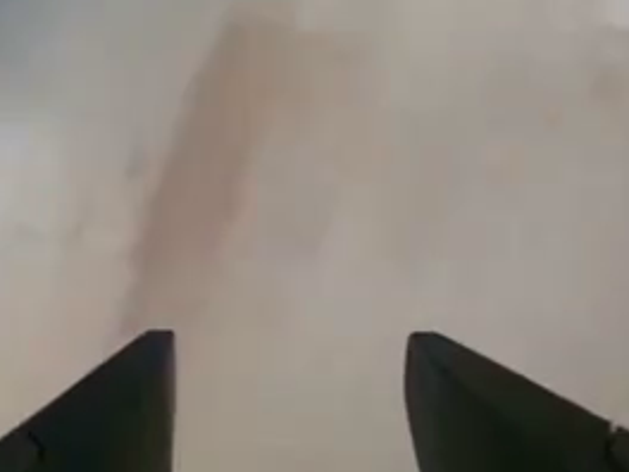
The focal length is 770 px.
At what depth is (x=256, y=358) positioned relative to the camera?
0.622 feet

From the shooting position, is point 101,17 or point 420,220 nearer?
point 420,220

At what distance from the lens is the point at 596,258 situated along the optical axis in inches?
7.33

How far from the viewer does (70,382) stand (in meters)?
0.194

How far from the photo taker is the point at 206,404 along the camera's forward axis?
0.189 meters

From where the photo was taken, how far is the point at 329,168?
0.652ft

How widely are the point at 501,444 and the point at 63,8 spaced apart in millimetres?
189

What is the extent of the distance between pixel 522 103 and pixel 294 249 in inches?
2.62

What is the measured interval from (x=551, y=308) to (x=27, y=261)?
0.134m

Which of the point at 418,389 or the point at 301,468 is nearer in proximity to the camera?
the point at 418,389

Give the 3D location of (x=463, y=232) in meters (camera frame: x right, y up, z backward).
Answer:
(0.035, 0.001, -0.191)

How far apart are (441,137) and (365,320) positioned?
0.050 meters

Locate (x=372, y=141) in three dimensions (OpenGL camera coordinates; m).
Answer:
(0.014, 0.024, -0.199)

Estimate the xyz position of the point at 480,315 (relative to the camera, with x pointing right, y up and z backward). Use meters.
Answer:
(0.038, -0.019, -0.186)

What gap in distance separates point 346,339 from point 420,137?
0.054 m

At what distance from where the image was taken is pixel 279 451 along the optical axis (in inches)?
7.25

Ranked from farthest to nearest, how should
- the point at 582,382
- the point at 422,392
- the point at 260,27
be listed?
1. the point at 260,27
2. the point at 582,382
3. the point at 422,392

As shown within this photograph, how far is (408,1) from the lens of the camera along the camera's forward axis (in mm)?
206

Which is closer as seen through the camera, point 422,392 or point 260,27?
point 422,392

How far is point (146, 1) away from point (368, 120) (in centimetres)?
7.4

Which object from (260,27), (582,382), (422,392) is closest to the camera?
(422,392)

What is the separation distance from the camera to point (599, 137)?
19.2cm

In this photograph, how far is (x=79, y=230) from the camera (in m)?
0.203
